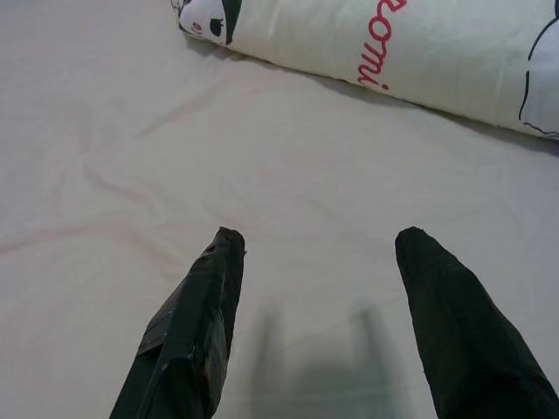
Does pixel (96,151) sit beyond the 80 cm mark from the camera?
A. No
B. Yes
A
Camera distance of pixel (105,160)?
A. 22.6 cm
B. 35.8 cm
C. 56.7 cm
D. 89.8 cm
B
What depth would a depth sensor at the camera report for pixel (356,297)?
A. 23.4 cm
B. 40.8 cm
A
